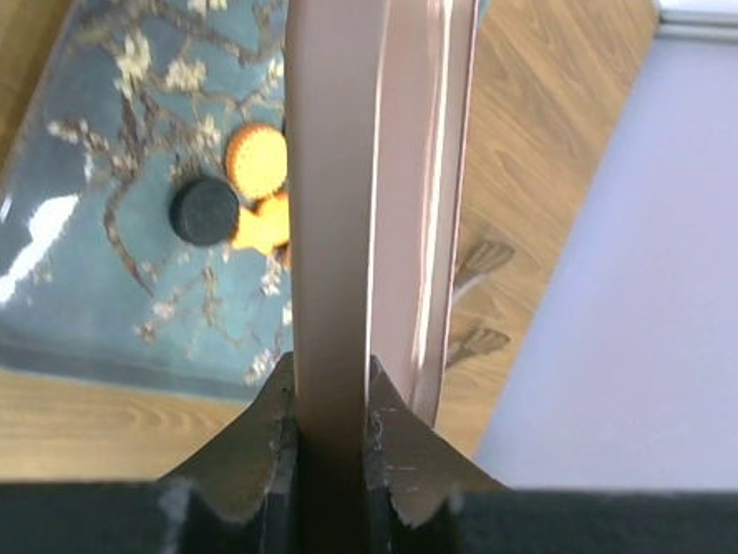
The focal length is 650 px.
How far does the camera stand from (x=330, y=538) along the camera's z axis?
0.102m

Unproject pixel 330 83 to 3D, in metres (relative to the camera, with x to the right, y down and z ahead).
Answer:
(-0.005, -0.024, 0.082)

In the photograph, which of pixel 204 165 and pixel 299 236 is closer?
pixel 299 236

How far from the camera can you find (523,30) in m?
0.648

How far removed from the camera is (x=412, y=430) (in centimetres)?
9.5

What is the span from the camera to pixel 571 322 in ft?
3.016

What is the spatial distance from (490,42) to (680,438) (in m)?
0.542

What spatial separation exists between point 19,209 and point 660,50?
0.898m

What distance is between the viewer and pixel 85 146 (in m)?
0.350

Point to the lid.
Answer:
[375,133]

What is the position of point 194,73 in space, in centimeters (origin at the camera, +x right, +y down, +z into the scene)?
(-10.5, -12.2, 38.5)

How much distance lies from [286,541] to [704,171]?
3.050ft

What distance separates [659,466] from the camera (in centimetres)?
82.3

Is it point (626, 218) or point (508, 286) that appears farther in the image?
point (626, 218)

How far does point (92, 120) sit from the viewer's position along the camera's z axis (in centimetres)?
34.8

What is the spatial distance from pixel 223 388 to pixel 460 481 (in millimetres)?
426

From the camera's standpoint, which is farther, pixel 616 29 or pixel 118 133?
pixel 616 29

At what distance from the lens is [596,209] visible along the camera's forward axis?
0.934 metres
